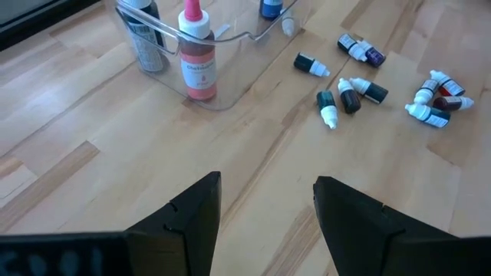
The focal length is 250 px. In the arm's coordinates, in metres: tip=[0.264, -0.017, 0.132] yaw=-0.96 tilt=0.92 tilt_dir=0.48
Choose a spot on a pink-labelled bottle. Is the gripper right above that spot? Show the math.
Pink-labelled bottle: pixel (198, 64)
Spot straight below the gripper: (235, 240)
Offset right in the picture ≈ -0.047 m
Offset up in the picture ≈ 0.149 m
Picture right, in the arm's axes = (cos(yaw), sin(yaw)) = (cos(-0.96), sin(-0.96)) = (0.574, -0.819)
Picture up, in the arm's axes = (-sin(yaw), cos(yaw)) = (0.819, 0.574)
Move = offset right × picture right + offset up × picture up = -0.047 × (0.574, -0.819) + 0.149 × (0.819, 0.574) = (0.095, 0.124) m
Goal = tip + move = (0.264, -0.017) + (0.095, 0.124) = (0.359, 0.107) m
Length of the move = √(0.095² + 0.124²) = 0.156 m
Lined up (within 0.02 m)? 0.156 ≥ 0.02, so no
